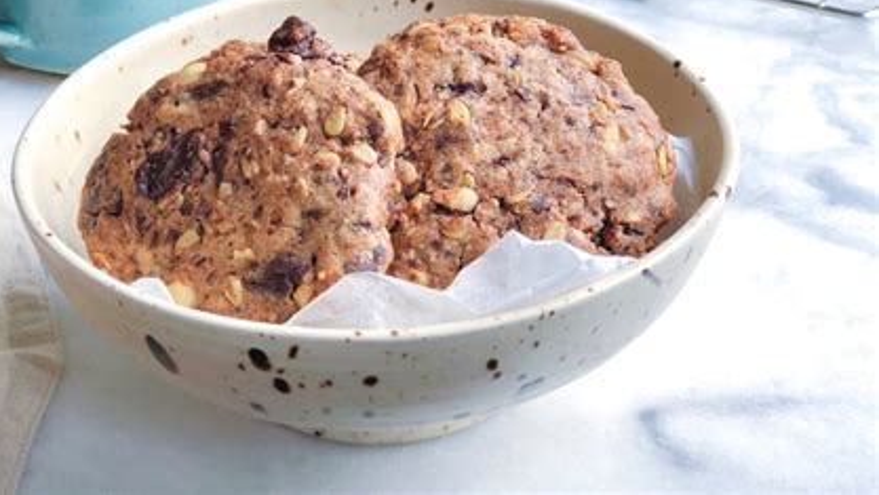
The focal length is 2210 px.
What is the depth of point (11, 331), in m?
0.581
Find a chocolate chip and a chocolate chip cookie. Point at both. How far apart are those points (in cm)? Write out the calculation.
Chocolate chip: at (167, 165), depth ≈ 52.8 cm
Chocolate chip cookie: at (249, 177), depth ≈ 51.7 cm
Offset in the image plane ≈ 2.0 cm
Depth offset = 52.8 - 51.7 = 1.1 cm
Distance = √(offset in the image plane² + depth offset²) = √(2.0² + 1.1²) = 2.3 cm
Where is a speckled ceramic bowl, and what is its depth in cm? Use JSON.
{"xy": [361, 361], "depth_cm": 47.8}
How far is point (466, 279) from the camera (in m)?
0.505
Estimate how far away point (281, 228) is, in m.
0.509
